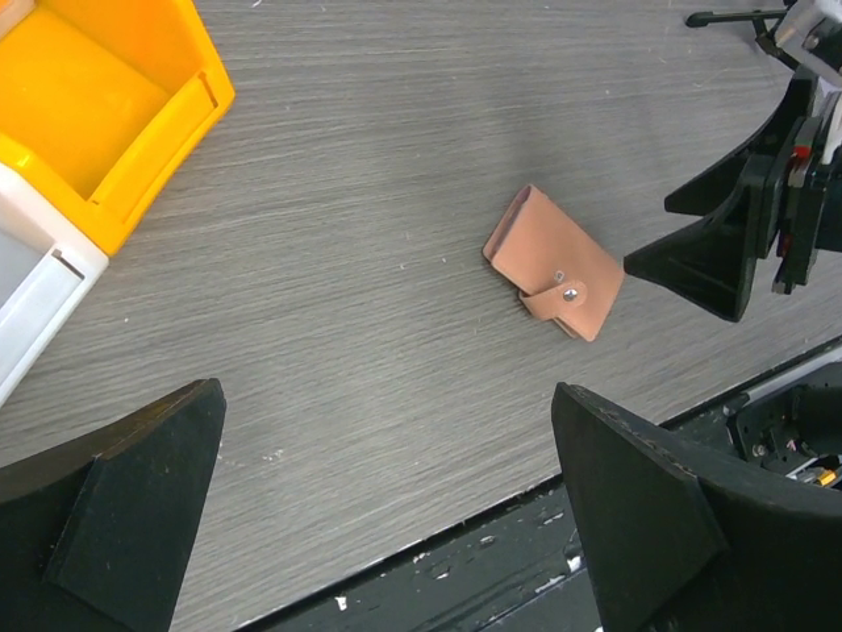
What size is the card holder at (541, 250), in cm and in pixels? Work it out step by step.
Physical size ~ 11.4 cm
Opposite edges: (501, 220), (606, 317)
Size in the image = sqrt((606 - 501)**2 + (317 - 220)**2) = 143 px
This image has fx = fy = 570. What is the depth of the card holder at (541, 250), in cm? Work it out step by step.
Distance from the camera = focal length * physical size / size in the image = 570 * 11.4 / 143 = 45.4 cm
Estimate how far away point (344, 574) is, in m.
0.339
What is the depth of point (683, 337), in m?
0.499
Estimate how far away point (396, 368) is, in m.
0.374
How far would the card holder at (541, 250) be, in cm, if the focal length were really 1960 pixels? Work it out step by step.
Distance from the camera = focal length * physical size / size in the image = 1960 * 11.4 / 143 = 156.3 cm
